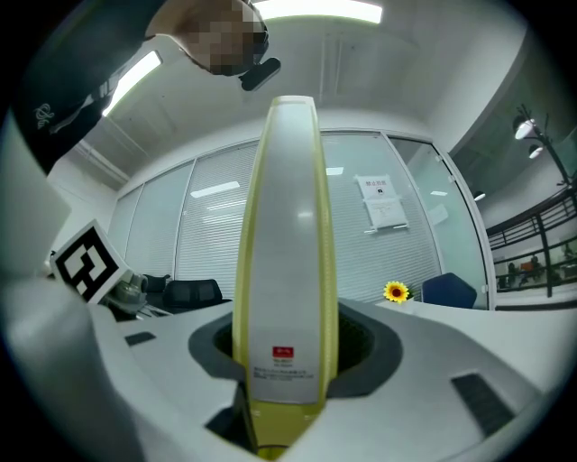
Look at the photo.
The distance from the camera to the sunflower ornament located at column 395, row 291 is 0.44 m.
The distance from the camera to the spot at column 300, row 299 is 0.06 m.
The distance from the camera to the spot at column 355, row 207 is 0.98 m.
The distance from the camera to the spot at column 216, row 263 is 0.92 m.
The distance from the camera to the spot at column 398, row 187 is 1.01 m.
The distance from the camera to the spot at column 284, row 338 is 0.06 m.
